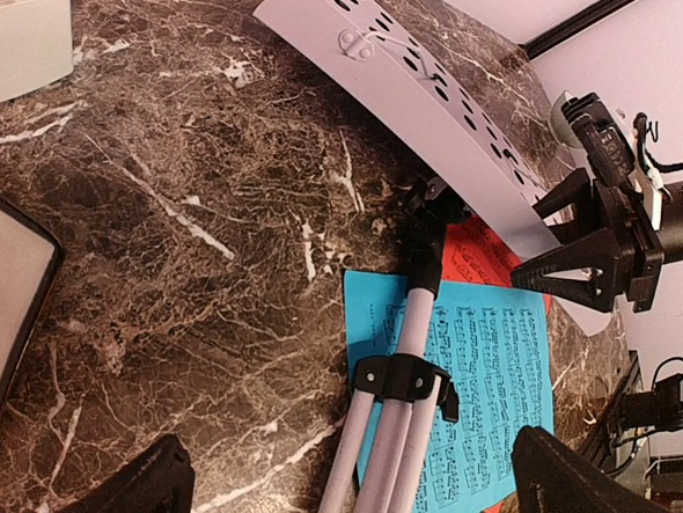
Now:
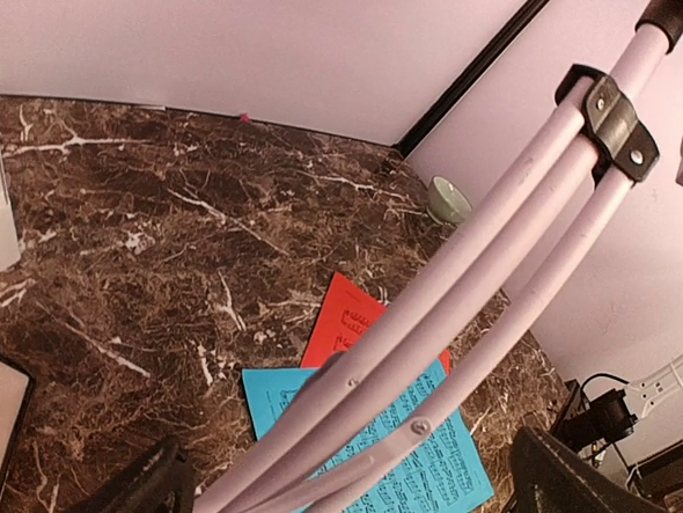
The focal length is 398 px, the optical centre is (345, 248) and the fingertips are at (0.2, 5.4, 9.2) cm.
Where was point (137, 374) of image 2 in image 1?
[215, 253]
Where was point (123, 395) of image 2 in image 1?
[191, 282]
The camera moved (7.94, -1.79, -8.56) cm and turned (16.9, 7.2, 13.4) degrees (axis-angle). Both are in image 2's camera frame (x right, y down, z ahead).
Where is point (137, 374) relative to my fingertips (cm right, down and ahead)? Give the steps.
Match in image 1: (215, 253)
Lens distortion: too large to triangulate
Depth by eye ≈ 28.3 cm
Right of the camera ≈ -17.0 cm
Down from the camera ≈ 10.3 cm
From the fingertips = (right, down, depth) − fingertips = (-17.0, 10.3, 28.3) − (0.2, 5.4, 9.2) = (-17.2, 4.9, 19.1) cm
Between the fingers? no
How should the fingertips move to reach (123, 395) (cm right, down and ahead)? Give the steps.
Match in image 1: (191, 282)
Lens distortion: too large to triangulate
Depth by eye ≈ 26.5 cm
Right of the camera ≈ -17.5 cm
Down from the camera ≈ 11.6 cm
From the fingertips = (right, down, depth) − fingertips = (-17.5, 11.6, 26.5) − (0.2, 5.4, 9.2) = (-17.7, 6.2, 17.3) cm
Between the fingers? no
